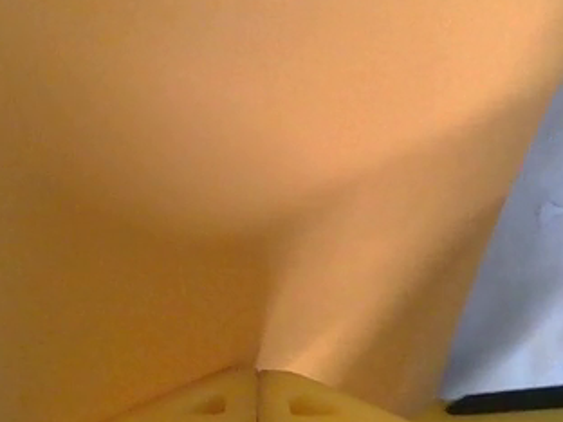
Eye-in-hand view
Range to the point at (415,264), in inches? 4.9 in
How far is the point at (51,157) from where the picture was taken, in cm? 6.9 cm
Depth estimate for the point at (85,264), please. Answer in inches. 3.0 in
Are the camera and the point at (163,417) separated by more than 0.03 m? yes
